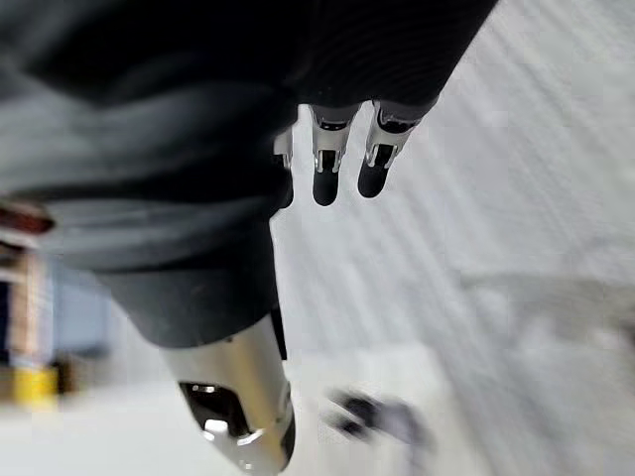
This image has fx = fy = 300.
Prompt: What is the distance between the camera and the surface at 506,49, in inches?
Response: ~21 in

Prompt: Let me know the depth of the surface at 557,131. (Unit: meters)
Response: ~0.47 m

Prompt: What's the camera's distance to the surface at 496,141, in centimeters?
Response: ~52 cm

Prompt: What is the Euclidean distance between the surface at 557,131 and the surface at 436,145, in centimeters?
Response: ~19 cm

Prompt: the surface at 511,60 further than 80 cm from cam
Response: Nope

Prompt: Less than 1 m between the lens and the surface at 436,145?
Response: Yep

